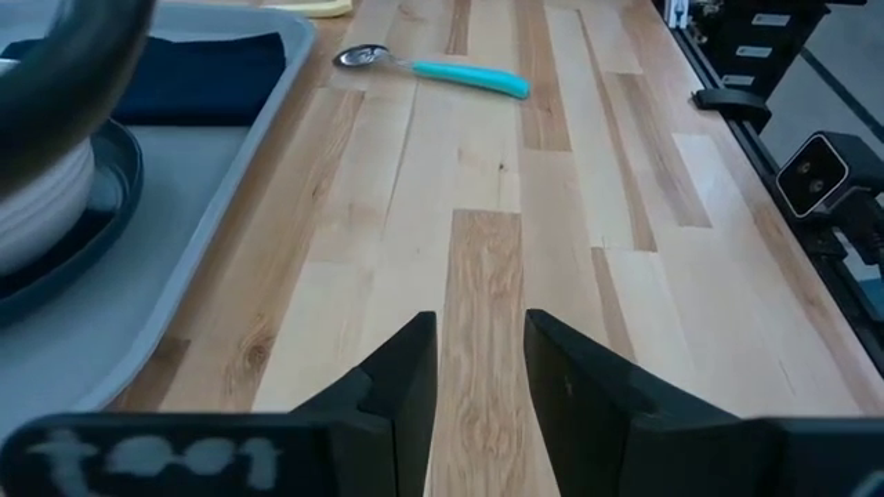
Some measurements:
<question>On a centred gripper, which side is a bumper pad against the white bowl at [42, 211] least needed, right or left?
a) right b) left</question>
<answer>a</answer>
<question>Which side edge, left or right, could the white bowl at [42, 211] reach only after the longer sideways trip?
a) left b) right</question>
<answer>b</answer>
